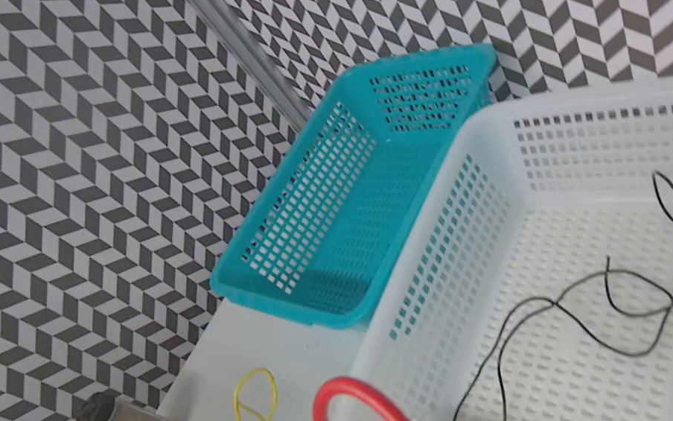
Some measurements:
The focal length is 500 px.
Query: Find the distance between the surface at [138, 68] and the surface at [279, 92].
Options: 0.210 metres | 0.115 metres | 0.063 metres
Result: 0.210 metres
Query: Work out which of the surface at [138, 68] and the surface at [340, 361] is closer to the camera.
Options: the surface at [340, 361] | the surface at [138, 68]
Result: the surface at [340, 361]
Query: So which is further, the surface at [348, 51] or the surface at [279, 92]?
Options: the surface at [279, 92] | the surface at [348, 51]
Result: the surface at [279, 92]
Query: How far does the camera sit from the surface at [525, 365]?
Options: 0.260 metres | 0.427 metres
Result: 0.427 metres
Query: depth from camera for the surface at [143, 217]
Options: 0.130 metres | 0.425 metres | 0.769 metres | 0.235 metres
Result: 0.769 metres
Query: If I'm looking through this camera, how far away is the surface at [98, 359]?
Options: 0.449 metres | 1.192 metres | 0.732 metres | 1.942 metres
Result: 0.732 metres
